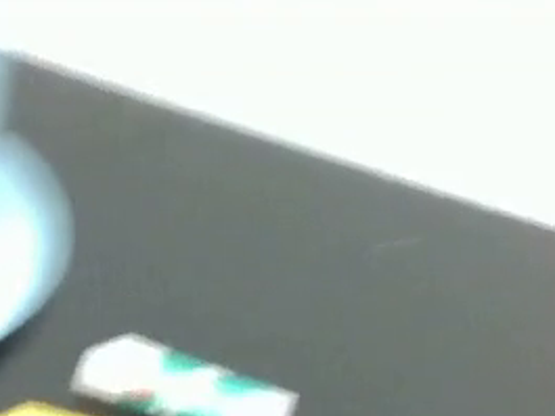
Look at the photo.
Input: What's nearer the camera in this picture, the point at (x=298, y=389) or the point at (x=141, y=128)?
Output: The point at (x=298, y=389)
Input: What's the as-the-crow-flies distance from the point at (x=302, y=398) to the point at (x=298, y=389) (meters)?
Output: About 0.005 m
Input: So how far away from us is the point at (x=302, y=398) in this picture (meters)?
Output: About 0.575 m
Input: Could you estimate how far the point at (x=135, y=159) is from the camera (meters)?
Output: About 0.670 m
Input: How far into the scene is the point at (x=417, y=15), counting from the camera (meters)?
Output: About 0.691 m
Input: Need depth of the point at (x=210, y=256) from the camera. Give it in meters.
Output: About 0.630 m
Input: The point at (x=430, y=327): less than 1 m from camera? (yes/no)
Output: Yes
